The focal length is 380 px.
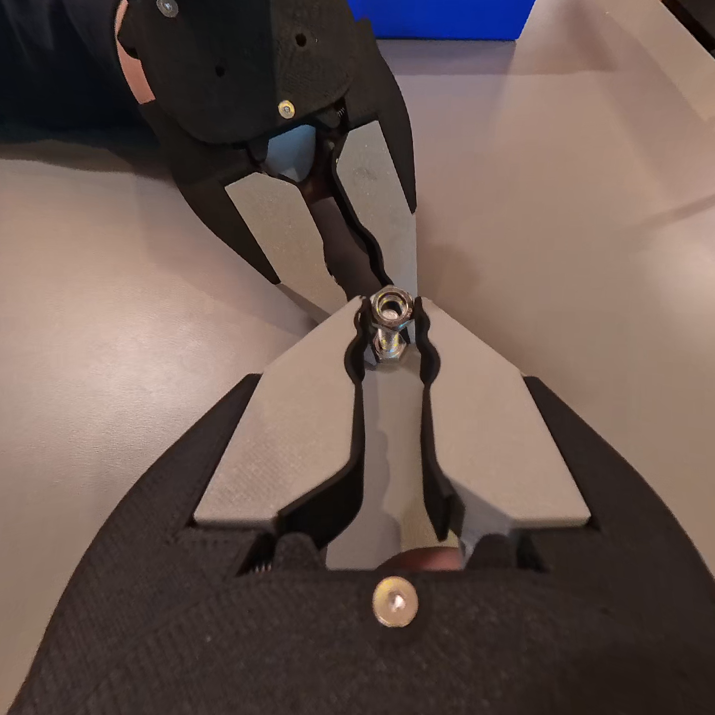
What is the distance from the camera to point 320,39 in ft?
0.432

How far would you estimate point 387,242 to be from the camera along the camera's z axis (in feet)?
0.546

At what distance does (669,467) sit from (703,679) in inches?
6.92

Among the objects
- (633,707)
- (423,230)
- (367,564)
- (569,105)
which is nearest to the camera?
(633,707)

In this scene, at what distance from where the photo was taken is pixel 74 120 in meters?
0.243

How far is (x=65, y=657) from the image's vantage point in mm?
54

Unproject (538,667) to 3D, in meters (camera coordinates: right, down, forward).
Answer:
(0.021, 0.035, 0.044)

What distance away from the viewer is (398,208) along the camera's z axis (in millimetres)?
163

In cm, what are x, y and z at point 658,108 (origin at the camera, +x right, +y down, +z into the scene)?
(24.2, -20.1, 27.4)

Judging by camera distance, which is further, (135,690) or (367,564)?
(367,564)

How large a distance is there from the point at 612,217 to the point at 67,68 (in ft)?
1.079

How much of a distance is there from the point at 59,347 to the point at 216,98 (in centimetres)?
14.8

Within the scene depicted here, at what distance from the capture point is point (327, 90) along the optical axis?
13.8 cm

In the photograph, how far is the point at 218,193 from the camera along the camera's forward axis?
0.145 metres

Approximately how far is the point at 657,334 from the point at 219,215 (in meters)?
0.235

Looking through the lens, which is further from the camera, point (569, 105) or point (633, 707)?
point (569, 105)

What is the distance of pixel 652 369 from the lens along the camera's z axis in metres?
0.197

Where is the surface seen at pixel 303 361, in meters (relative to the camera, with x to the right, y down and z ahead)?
(-0.013, 0.000, 0.101)

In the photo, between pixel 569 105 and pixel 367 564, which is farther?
pixel 569 105

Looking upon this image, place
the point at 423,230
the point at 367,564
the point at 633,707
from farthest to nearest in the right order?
the point at 423,230 > the point at 367,564 > the point at 633,707

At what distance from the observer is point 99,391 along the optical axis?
0.197 m

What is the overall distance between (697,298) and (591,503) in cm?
23.2
